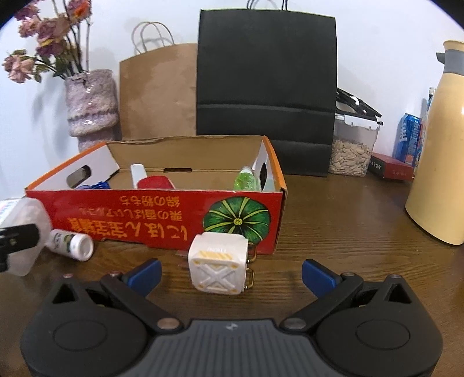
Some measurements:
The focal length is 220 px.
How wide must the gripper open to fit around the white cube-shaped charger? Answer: roughly 4.4 cm
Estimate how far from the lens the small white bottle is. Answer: roughly 17.8 cm
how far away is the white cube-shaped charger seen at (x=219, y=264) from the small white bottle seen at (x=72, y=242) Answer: roughly 15.9 cm
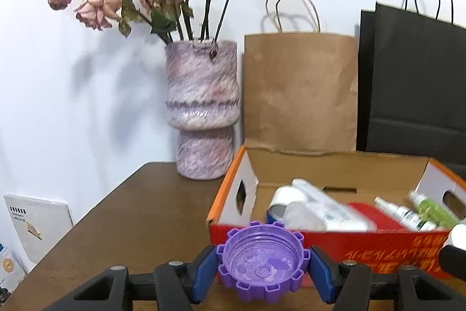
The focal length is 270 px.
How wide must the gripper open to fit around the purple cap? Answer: roughly 4.7 cm
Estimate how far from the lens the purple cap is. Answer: roughly 15.0 cm
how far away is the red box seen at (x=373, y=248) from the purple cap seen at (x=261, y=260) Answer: roughly 12.1 cm
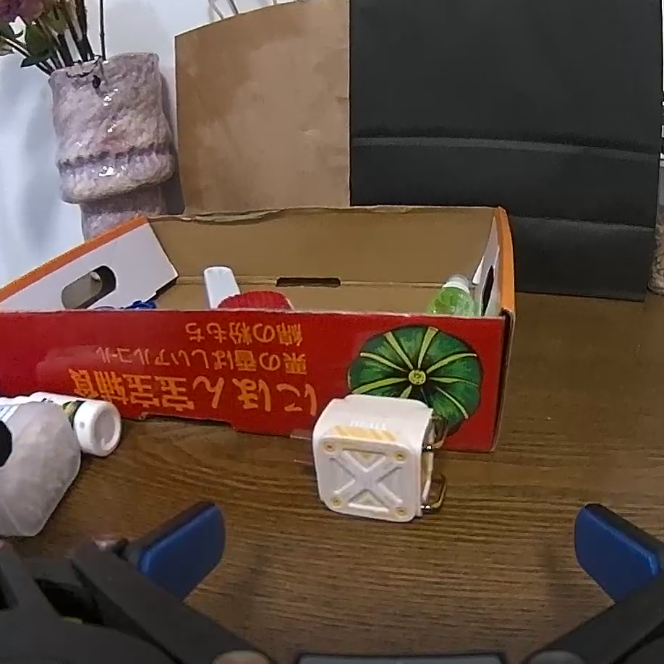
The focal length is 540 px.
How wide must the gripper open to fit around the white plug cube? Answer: roughly 4.7 cm
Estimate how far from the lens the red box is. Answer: roughly 25.1 cm
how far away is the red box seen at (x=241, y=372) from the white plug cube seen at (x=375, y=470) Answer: roughly 9.0 cm
